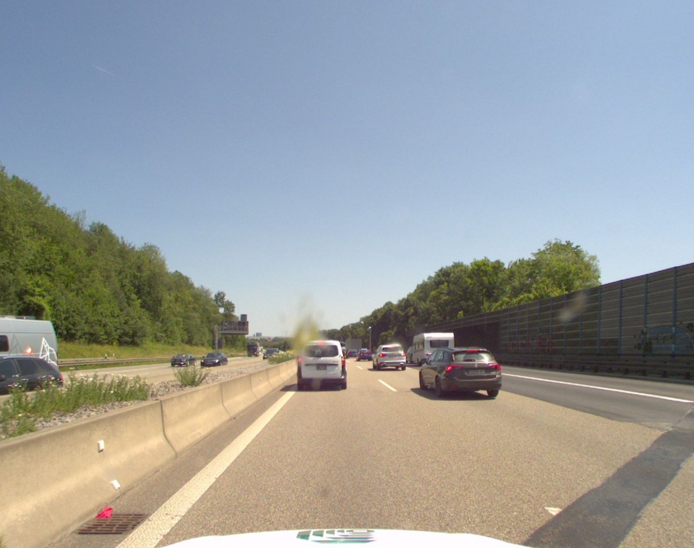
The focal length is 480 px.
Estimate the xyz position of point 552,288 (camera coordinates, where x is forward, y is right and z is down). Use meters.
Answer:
(42.50, 17.72, 1.44)

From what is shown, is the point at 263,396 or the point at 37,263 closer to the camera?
the point at 263,396

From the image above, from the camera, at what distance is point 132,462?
5088mm

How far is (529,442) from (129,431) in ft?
18.5

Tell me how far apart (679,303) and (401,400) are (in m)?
16.3

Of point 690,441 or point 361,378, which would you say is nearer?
point 690,441

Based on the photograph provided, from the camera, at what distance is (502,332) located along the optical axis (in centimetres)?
4373

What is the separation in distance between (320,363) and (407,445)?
30.5ft

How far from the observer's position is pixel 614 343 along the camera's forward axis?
26530 mm

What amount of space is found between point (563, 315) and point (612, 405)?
894 inches

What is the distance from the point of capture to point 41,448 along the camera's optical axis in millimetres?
3679

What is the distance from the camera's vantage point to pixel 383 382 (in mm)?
19007

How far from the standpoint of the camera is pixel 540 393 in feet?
46.3

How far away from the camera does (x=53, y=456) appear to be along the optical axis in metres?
3.84

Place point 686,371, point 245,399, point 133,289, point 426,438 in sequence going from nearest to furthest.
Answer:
point 426,438
point 245,399
point 686,371
point 133,289

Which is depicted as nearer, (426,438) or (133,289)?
(426,438)

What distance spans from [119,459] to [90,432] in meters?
0.61

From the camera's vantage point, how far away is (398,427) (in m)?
8.42

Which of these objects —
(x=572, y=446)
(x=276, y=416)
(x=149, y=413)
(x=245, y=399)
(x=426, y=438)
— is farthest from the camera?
(x=245, y=399)

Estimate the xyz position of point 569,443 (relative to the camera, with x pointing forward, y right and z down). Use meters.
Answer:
(7.07, 3.35, 2.53)

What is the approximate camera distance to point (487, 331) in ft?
154

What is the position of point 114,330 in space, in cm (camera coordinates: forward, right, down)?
(6245, -3107, 747)

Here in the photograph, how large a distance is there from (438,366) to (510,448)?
7.52 meters
